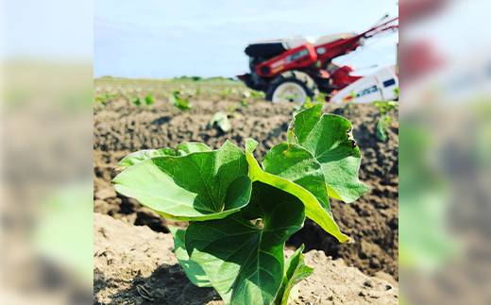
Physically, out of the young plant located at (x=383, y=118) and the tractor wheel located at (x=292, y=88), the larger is the tractor wheel.
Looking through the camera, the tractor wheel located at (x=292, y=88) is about 3.8 m away.
